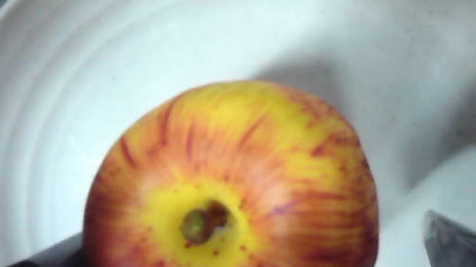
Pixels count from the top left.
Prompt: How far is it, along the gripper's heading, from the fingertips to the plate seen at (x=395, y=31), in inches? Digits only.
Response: 1.0

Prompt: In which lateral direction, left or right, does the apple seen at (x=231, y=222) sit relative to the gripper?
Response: left

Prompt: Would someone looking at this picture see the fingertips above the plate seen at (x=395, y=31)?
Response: no

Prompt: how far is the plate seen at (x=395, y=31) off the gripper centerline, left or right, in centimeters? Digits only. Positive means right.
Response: +3.8

